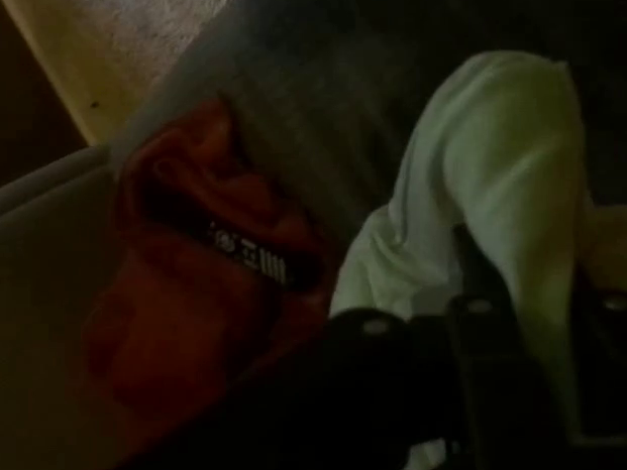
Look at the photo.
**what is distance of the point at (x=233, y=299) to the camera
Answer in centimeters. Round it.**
82 centimeters

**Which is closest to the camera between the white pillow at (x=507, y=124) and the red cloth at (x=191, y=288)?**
the white pillow

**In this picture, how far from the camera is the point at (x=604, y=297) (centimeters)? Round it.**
13 centimeters

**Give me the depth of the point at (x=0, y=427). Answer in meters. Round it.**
1.04 meters

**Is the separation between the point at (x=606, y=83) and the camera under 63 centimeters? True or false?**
true

